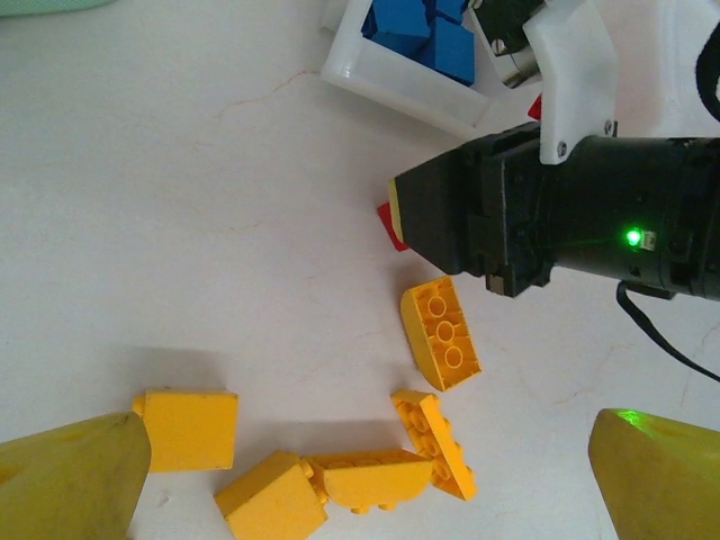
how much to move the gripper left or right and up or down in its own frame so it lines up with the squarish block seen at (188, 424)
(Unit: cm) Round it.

7 cm to the left; 7 cm down

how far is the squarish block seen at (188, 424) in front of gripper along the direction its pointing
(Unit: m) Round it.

~0.07 m

